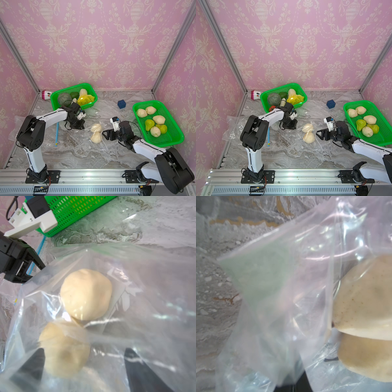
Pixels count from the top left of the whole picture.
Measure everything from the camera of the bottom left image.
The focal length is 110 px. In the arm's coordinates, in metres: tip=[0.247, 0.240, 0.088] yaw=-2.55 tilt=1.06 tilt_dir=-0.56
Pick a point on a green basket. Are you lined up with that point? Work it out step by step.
Green basket: pixel (70, 212)
Where the gripper would land, going straight down: (117, 354)
Offset right in the picture: about -0.071 m
Offset up in the picture: about 0.310 m
Picture right, in the arm's axes = (cos(yaw), sin(yaw)) = (cos(-2.55), sin(-2.55)) = (-0.830, -0.558)
Picture up, in the arm's axes = (-sin(yaw), cos(yaw)) = (0.558, -0.830)
Move = offset right * picture right + offset up * picture up = -0.071 * (-0.830, -0.558) + 0.310 * (0.558, -0.830) = (0.232, -0.218) m
Target = tip + move = (0.247, 0.240) + (0.232, -0.218) = (0.479, 0.022) m
Length of the move = sqrt(0.232^2 + (-0.218)^2) = 0.318 m
Lined up (within 0.02 m)? 0.318 >= 0.02, so no
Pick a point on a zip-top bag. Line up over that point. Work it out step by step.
Zip-top bag: pixel (147, 281)
Where the gripper would land, going straight down: (117, 354)
Offset right in the picture: about 0.056 m
Offset up in the picture: about 0.089 m
Picture right, in the arm's axes = (cos(yaw), sin(yaw)) = (cos(-2.55), sin(-2.55)) = (-0.830, -0.558)
Picture up, in the arm's axes = (-sin(yaw), cos(yaw)) = (0.558, -0.830)
Move = offset right * picture right + offset up * picture up = 0.056 * (-0.830, -0.558) + 0.089 * (0.558, -0.830) = (0.003, -0.105) m
Target = tip + move = (0.247, 0.240) + (0.003, -0.105) = (0.250, 0.135) m
Length of the move = sqrt(0.003^2 + (-0.105)^2) = 0.105 m
Lined up already (within 0.02 m)? 0.105 >= 0.02, so no
